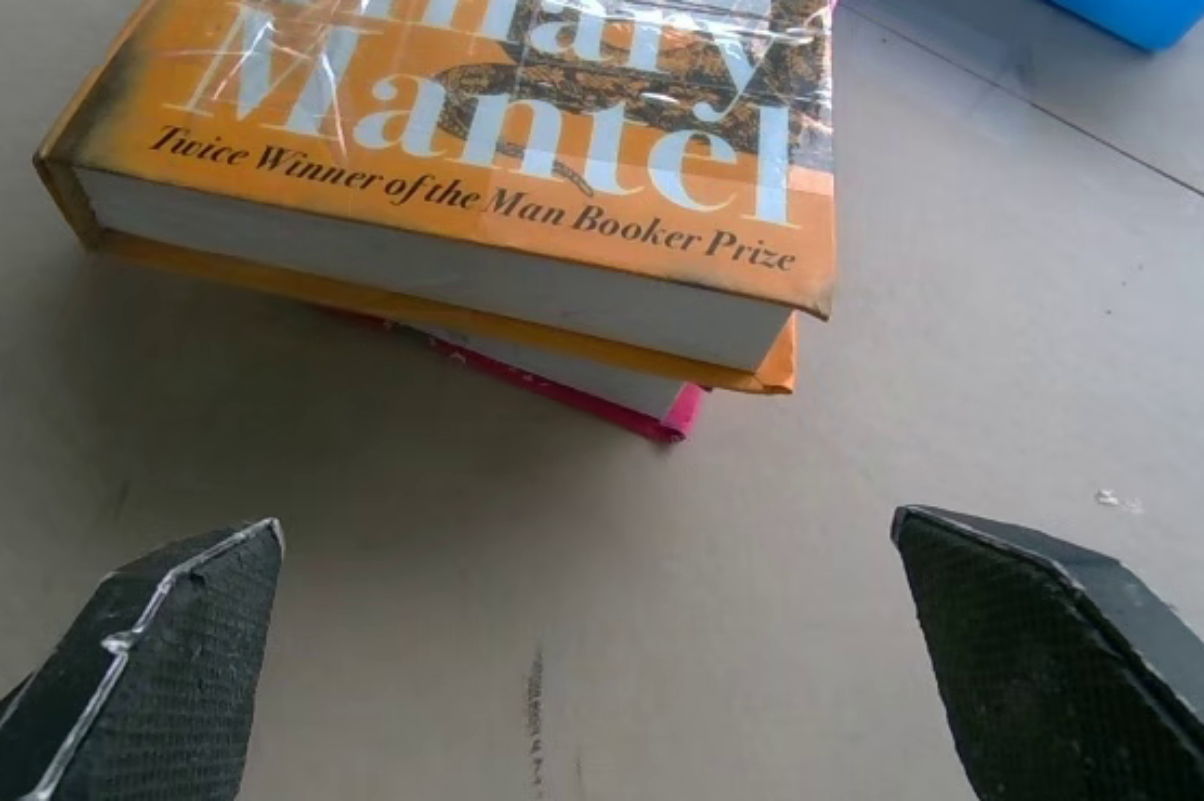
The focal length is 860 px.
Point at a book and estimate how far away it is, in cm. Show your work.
Pixel: (548, 137)
Opposite edges: (37, 159), (830, 159)
Apparent size = 830 - 37 = 793 px
Physical size ≈ 15.6 cm
Depth = focal length × physical size / apparent size = 860 × 15.6 / 793 = 16.9 cm
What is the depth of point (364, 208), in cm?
16.1
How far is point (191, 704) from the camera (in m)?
0.075
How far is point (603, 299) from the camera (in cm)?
16.5
